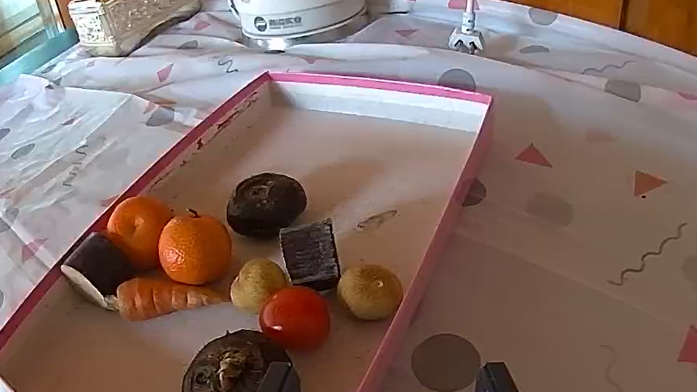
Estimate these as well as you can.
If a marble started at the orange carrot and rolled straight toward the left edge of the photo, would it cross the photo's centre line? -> No
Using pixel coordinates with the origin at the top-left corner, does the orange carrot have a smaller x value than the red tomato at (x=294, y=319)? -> Yes
